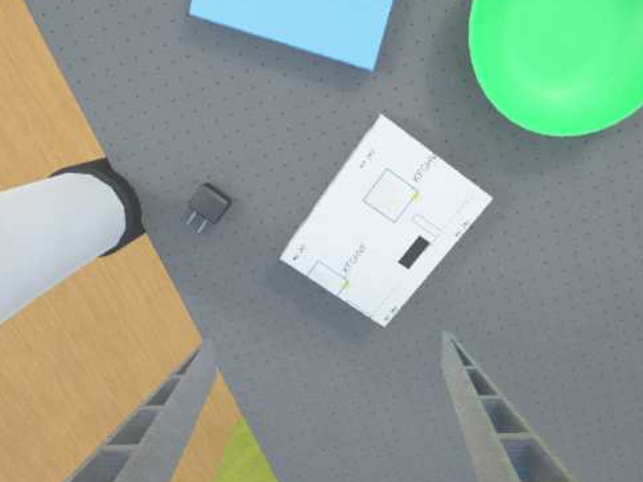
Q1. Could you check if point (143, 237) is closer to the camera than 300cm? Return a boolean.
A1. true

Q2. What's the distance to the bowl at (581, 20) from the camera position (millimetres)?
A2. Around 346mm.

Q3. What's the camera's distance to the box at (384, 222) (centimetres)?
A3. Depth: 38.5cm.

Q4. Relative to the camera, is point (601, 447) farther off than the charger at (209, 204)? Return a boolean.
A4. true

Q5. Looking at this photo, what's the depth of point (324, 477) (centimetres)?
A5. Point (324, 477) sits about 53.2cm away.

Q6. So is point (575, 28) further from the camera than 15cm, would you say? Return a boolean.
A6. true

